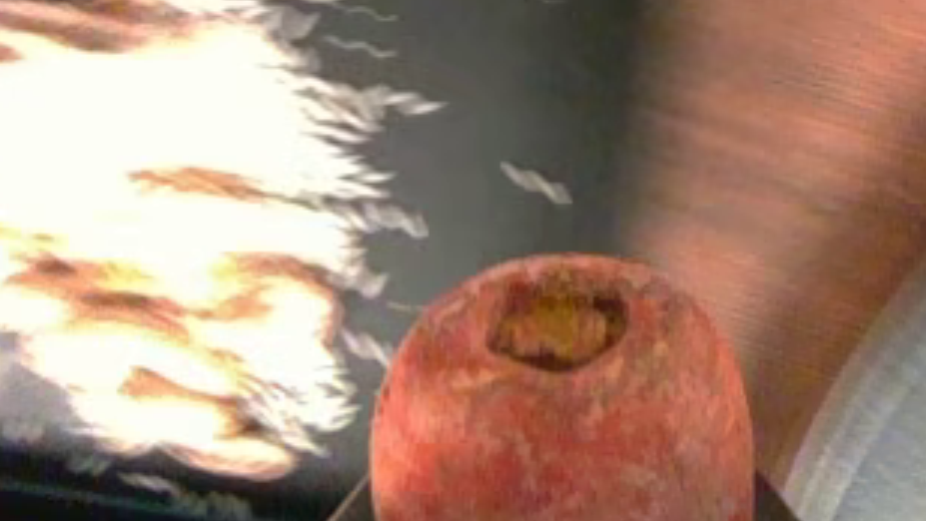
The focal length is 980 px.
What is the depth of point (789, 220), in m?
0.23
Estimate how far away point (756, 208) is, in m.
0.23
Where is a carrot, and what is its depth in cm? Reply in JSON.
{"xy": [561, 420], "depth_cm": 6.7}
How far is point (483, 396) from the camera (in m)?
0.07
